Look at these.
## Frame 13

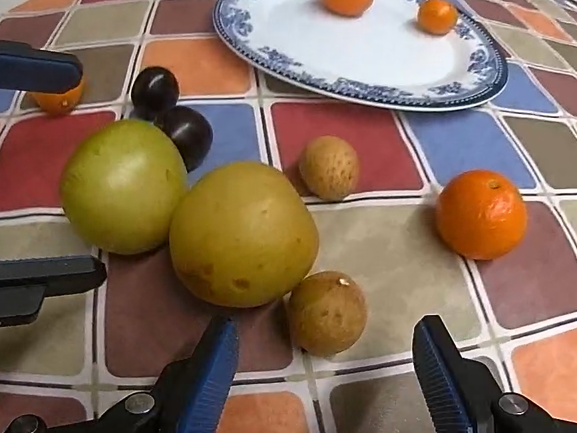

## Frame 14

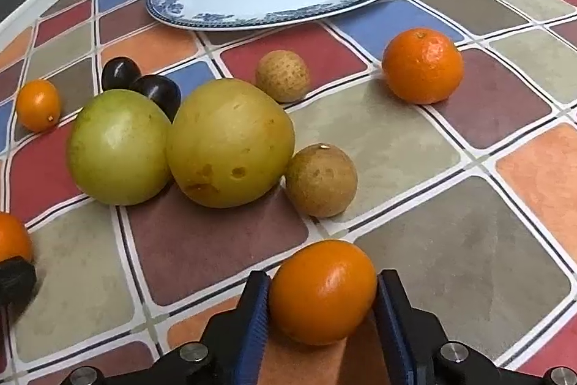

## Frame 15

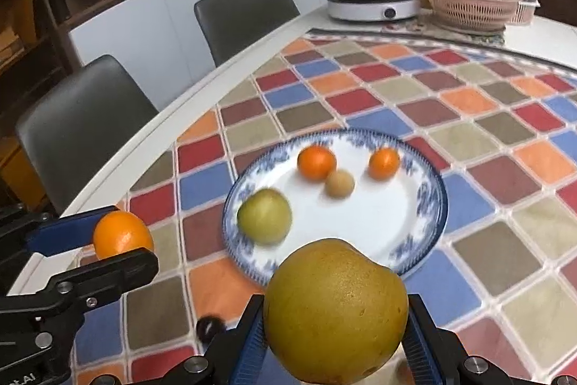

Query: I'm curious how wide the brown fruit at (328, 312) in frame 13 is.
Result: 2.6 centimetres
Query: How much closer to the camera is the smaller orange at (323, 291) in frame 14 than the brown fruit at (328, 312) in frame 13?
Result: 2.3 centimetres
